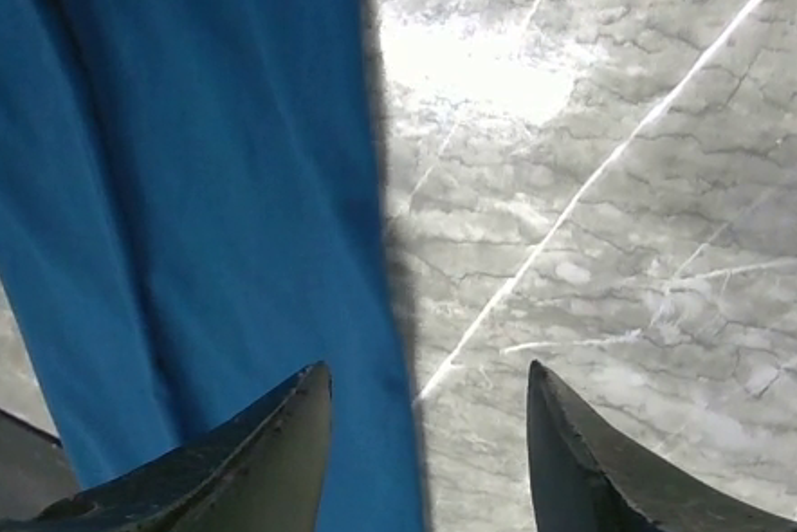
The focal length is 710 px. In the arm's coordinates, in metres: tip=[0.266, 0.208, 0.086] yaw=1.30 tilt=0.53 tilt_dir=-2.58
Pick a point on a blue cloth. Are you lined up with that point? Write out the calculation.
Blue cloth: at (134, 36)
Going straight down, the gripper lands at: (536, 241)
Gap right in the image ≈ -0.129 m
Gap up in the image ≈ 0.051 m
Image right, in the arm's axes = (cos(yaw), sin(yaw)) = (cos(1.30), sin(1.30)) = (0.267, 0.964)
Image up, in the arm's axes = (-sin(yaw), cos(yaw)) = (-0.964, 0.267)
Move = gap right × image right + gap up × image up = -0.129 × (0.267, 0.964) + 0.051 × (-0.964, 0.267) = (-0.084, -0.111) m
Goal = tip + move = (0.266, 0.208) + (-0.084, -0.111) = (0.182, 0.097) m
Distance to move = √((-0.084)² + (-0.111)²) = 0.139 m
Lined up (within 0.02 m)? 0.139 ≥ 0.02, so no
